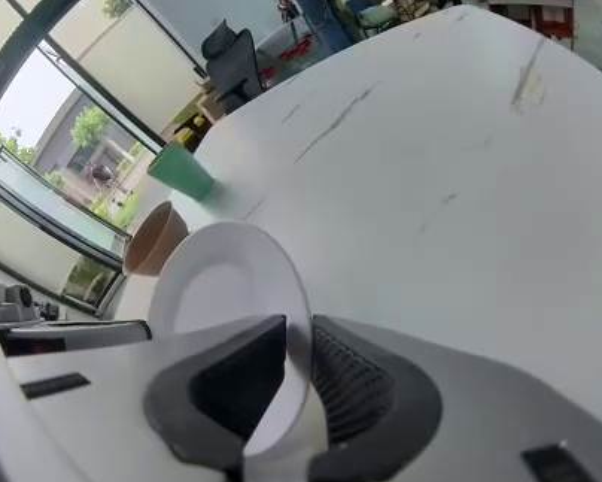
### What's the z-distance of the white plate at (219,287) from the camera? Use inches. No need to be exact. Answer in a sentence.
From the lens, the white plate at (219,287) is about 6 inches away.

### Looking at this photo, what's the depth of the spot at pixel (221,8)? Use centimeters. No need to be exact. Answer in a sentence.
From where the picture was taken, the spot at pixel (221,8) is about 146 centimeters away.

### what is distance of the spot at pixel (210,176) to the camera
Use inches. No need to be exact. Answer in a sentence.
The depth of the spot at pixel (210,176) is 14 inches.

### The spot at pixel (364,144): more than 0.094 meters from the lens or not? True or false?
True

